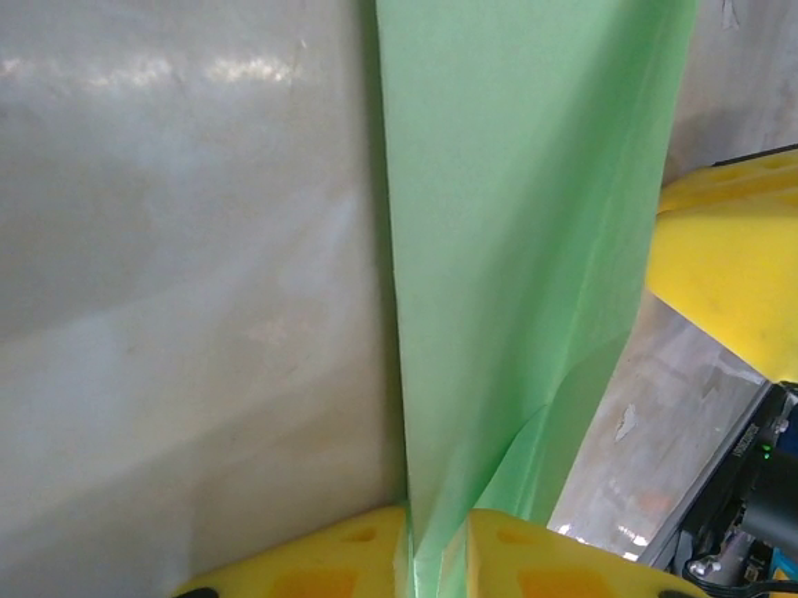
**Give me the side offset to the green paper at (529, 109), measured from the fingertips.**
1.5 centimeters to the right

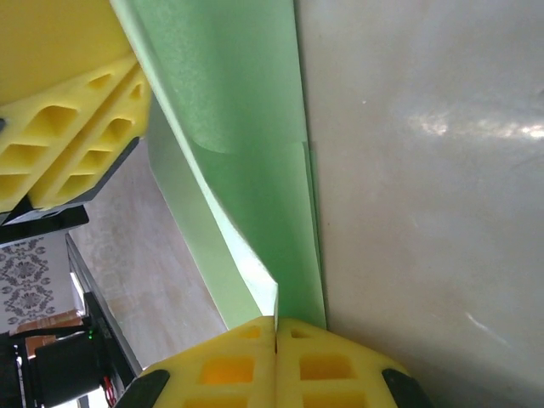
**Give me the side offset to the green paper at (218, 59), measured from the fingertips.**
1.2 centimeters to the left

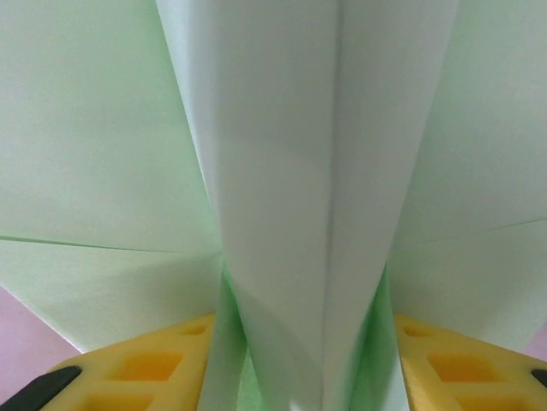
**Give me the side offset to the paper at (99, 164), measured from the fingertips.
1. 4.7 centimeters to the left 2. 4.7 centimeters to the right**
1

